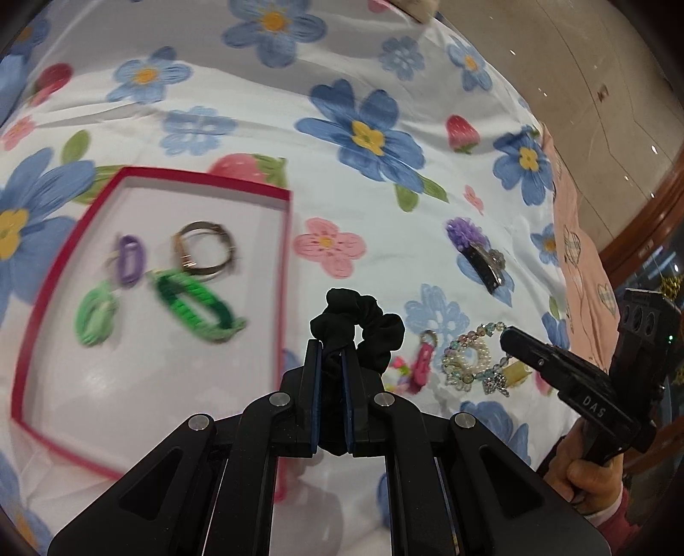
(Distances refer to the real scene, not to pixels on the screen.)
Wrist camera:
Tell me the distance between the spot at pixel (x=143, y=152) and the spot at pixel (x=134, y=161). Reply in plain English.
Estimated: 0.9 inches.
Report the depth value at the spot at pixel (x=307, y=73). Reply in plain English.
Its depth is about 14.3 inches.
Estimate the camera's range to the spot at pixel (x=137, y=134). Reply in plain English.
Depth: 10.0 inches.
Which lies at a shorter distance from the camera: the spot at pixel (x=351, y=481) or the spot at pixel (x=164, y=279)? Reply in plain English.
Should be the spot at pixel (x=351, y=481).
